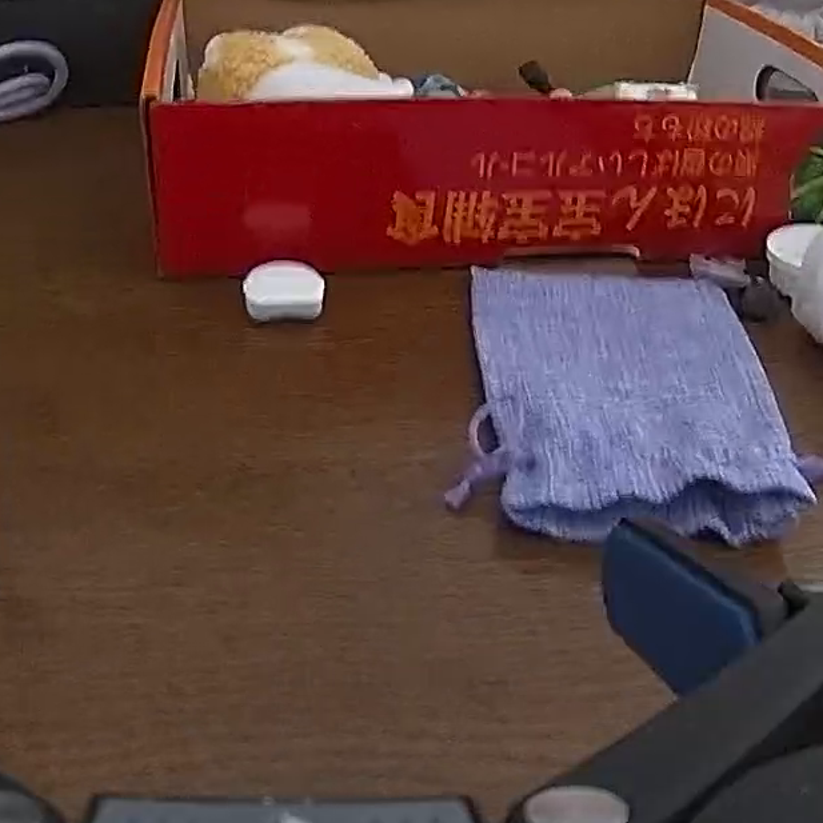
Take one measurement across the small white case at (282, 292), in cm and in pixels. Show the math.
True size ≈ 2.9 cm
Edges: (240, 292), (326, 292)
Size in pixels = 326 − 240 = 86 px
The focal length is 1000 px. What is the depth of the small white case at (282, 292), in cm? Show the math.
Depth = focal length × true size ÷ size in pixels = 1000 × 2.9 ÷ 86 = 33.7 cm
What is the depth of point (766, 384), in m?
0.295
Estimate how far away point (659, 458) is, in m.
0.254
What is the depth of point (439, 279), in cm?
37.6
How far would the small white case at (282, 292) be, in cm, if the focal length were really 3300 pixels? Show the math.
Depth = focal length × true size ÷ size in pixels = 3300 × 2.9 ÷ 86 = 111.3 cm
